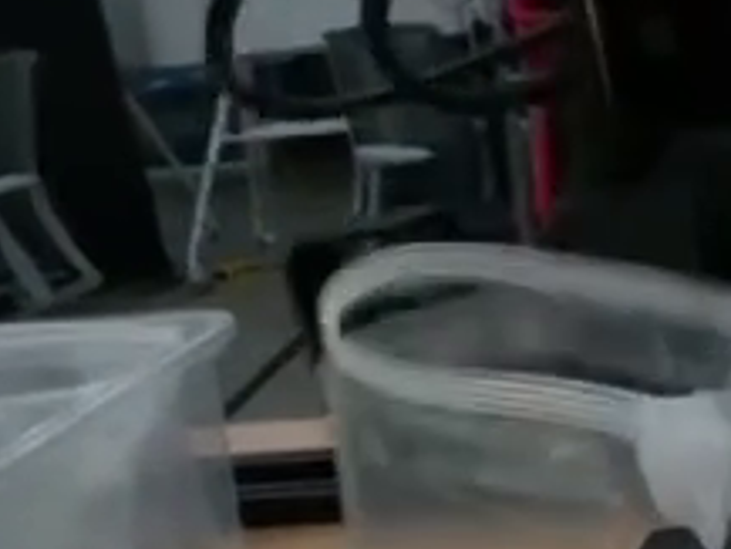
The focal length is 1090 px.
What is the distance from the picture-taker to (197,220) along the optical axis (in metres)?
5.202

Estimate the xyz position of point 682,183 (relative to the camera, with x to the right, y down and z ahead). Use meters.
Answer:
(0.064, -0.019, 0.219)

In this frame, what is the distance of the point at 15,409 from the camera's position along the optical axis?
1.848ft

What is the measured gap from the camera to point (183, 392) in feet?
1.753

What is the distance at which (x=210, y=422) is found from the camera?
553 mm

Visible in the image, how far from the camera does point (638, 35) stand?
221 millimetres

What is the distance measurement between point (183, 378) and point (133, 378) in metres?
0.040

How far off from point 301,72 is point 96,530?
4.686 metres

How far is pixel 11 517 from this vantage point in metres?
0.430

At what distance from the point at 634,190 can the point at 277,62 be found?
4.965 metres

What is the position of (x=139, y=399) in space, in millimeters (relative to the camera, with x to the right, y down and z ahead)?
(-95, 55, 502)

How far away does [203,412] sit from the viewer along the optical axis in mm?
550

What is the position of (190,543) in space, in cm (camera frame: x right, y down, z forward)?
(-8.2, 13.0, 54.4)

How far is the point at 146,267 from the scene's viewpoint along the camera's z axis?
4.440 m

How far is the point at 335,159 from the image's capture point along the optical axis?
529.1 centimetres
